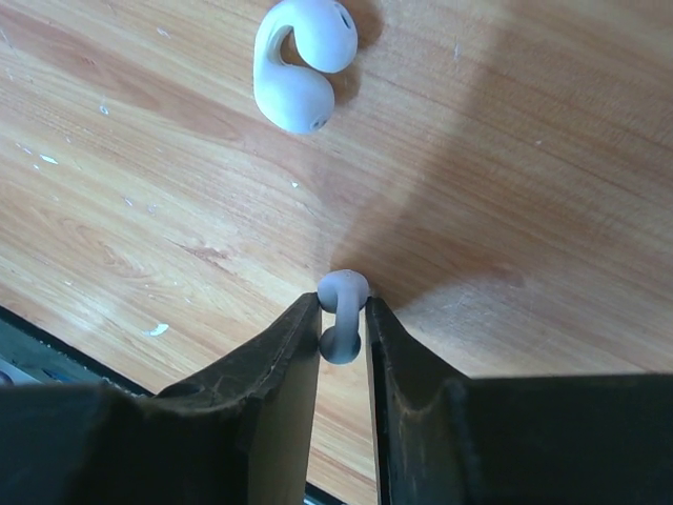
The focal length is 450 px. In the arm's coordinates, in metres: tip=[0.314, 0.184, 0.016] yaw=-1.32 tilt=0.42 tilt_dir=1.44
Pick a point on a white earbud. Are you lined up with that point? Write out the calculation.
White earbud: pixel (344, 291)
Going straight down, the gripper lands at: (345, 304)
Offset right in the image ≈ 0.002 m
Offset up in the image ≈ 0.010 m
Image right, in the arm's axes = (cos(yaw), sin(yaw)) = (cos(-1.32), sin(-1.32)) = (0.248, -0.969)
Image up, in the arm's axes = (-sin(yaw), cos(yaw)) = (0.969, 0.248)
Move = offset right * image right + offset up * image up = 0.002 * (0.248, -0.969) + 0.010 * (0.969, 0.248) = (0.010, 0.001) m
New position = tip + move = (0.314, 0.184) + (0.010, 0.001) = (0.324, 0.185) m
Distance to move = sqrt(0.010^2 + 0.001^2) = 0.010 m
Lined up (within 0.02 m)? 0.010 < 0.02, so yes
